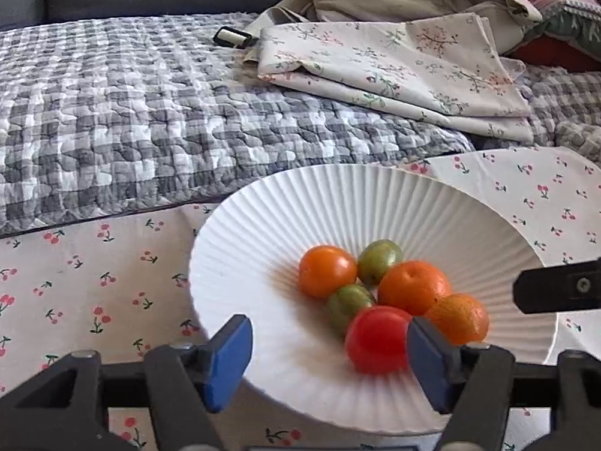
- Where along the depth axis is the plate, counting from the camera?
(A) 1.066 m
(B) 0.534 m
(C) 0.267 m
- C
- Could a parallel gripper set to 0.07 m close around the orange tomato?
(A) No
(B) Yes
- B
